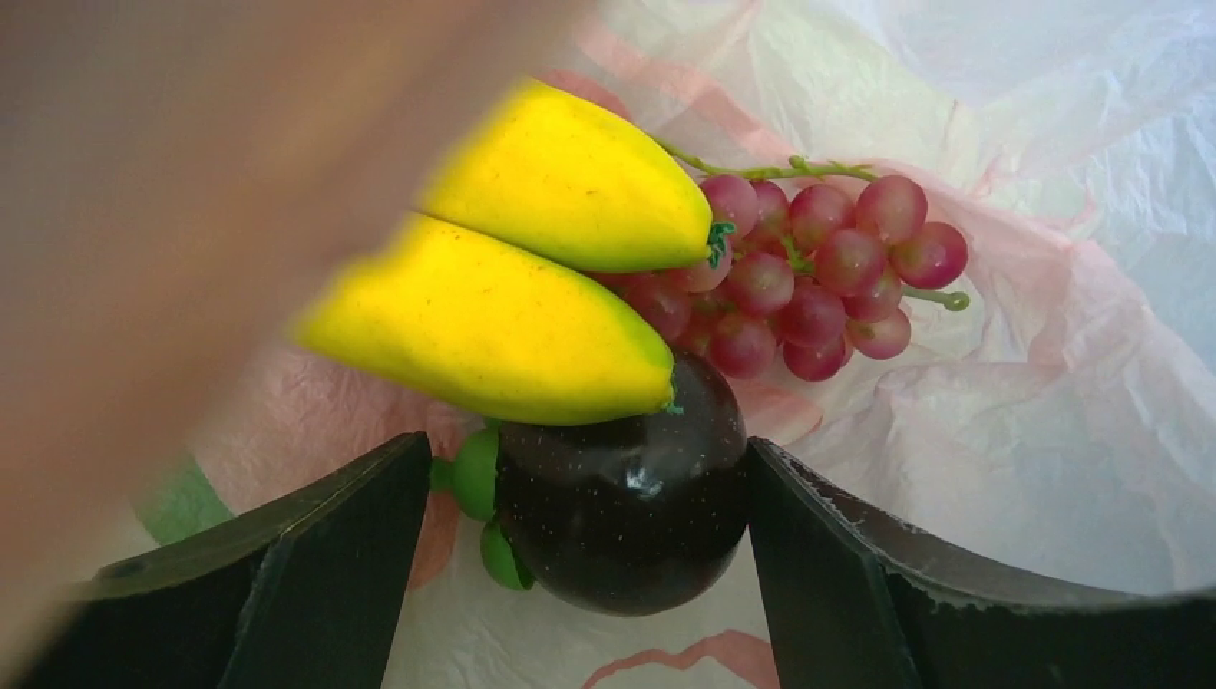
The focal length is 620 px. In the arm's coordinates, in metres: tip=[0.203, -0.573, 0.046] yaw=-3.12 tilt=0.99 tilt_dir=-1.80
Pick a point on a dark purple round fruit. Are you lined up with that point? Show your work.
Dark purple round fruit: pixel (624, 503)
Spot straight below the gripper: (584, 451)
Gap right in the image ≈ -0.003 m
Gap up in the image ≈ -0.007 m
Image right, in the arm's axes = (cos(yaw), sin(yaw)) = (cos(-3.12), sin(-3.12)) = (-1.000, -0.022)
Image up, in the arm's axes = (-sin(yaw), cos(yaw)) = (0.022, -1.000)
Move = gap right × image right + gap up × image up = -0.003 × (-1.000, -0.022) + (-0.007) × (0.022, -1.000) = (0.003, 0.007) m
Goal = tip + move = (0.203, -0.573) + (0.003, 0.007) = (0.206, -0.566) m
Distance to move = √(0.003² + 0.007²) = 0.008 m
Lined up (within 0.02 m)? 0.008 < 0.02, so yes
